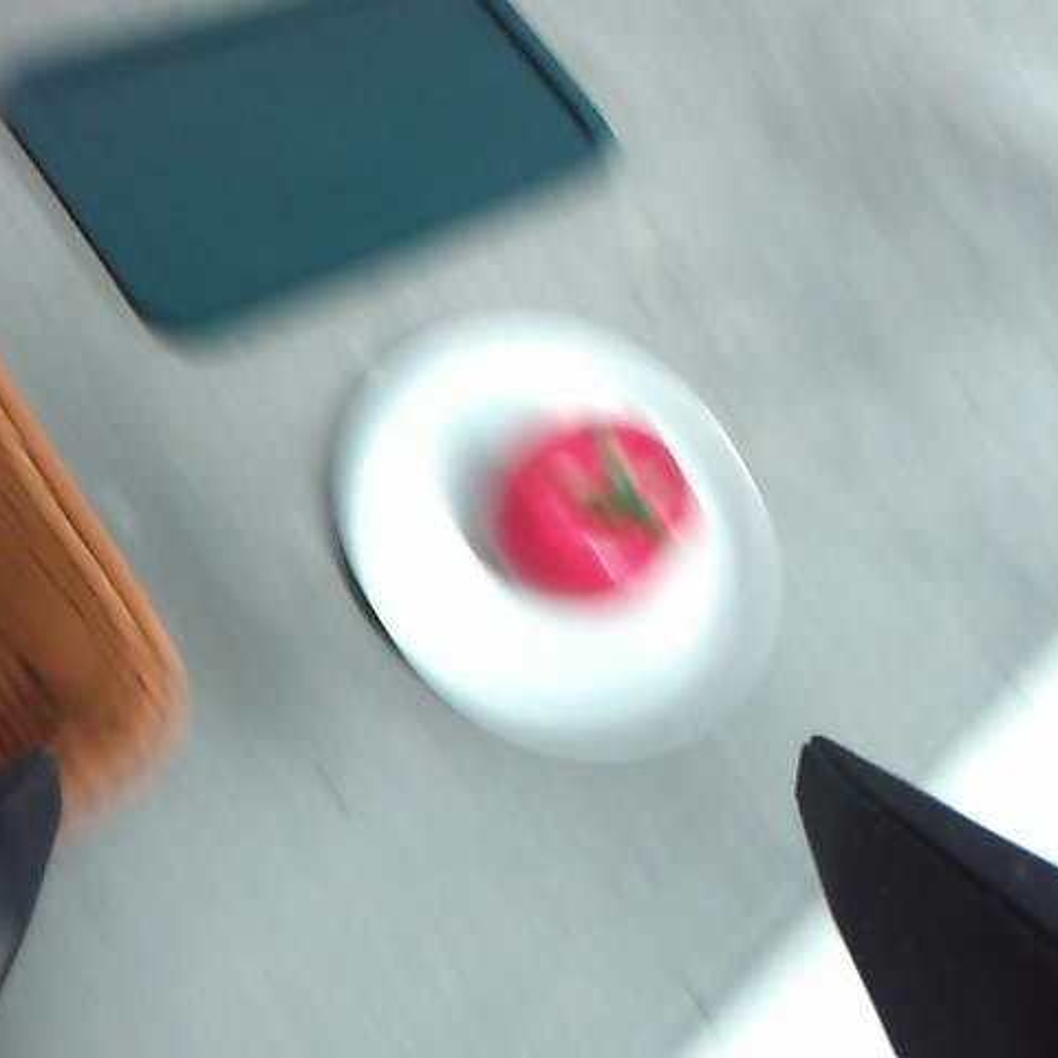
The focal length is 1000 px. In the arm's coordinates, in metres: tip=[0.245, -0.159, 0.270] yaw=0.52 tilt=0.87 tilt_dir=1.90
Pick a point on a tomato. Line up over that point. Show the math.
Tomato: at (596, 508)
Going straight down, the gripper lands at: (280, 961)
Gap right in the picture ≈ 0.102 m
Gap up in the picture ≈ 0.151 m
Picture right, in the arm's axes = (cos(yaw), sin(yaw)) = (cos(0.52), sin(0.52)) = (0.868, 0.497)
Picture up, in the arm's axes = (-sin(yaw), cos(yaw)) = (-0.497, 0.868)
Move = gap right × picture right + gap up × picture up = 0.102 × (0.868, 0.497) + 0.151 × (-0.497, 0.868) = (0.013, 0.182) m
Target = tip + move = (0.245, -0.159) + (0.013, 0.182) = (0.258, 0.023) m
Distance to move = √(0.013² + 0.182²) = 0.182 m
Lined up already (within 0.02 m)? 0.182 ≥ 0.02, so no
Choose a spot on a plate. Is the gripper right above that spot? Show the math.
Plate: at (417, 574)
Going straight down, the gripper lands at: (280, 961)
Gap right in the picture ≈ 0.044 m
Gap up in the picture ≈ 0.143 m
Picture right, in the arm's axes = (cos(yaw), sin(yaw)) = (cos(0.52), sin(0.52)) = (0.868, 0.497)
Picture up, in the arm's axes = (-sin(yaw), cos(yaw)) = (-0.497, 0.868)
Move = gap right × picture right + gap up × picture up = 0.044 × (0.868, 0.497) + 0.143 × (-0.497, 0.868) = (-0.033, 0.146) m
Target = tip + move = (0.245, -0.159) + (-0.033, 0.146) = (0.212, -0.013) m
Distance to move = √((-0.033)² + 0.146²) = 0.150 m
Lined up (within 0.02 m)? 0.150 ≥ 0.02, so no
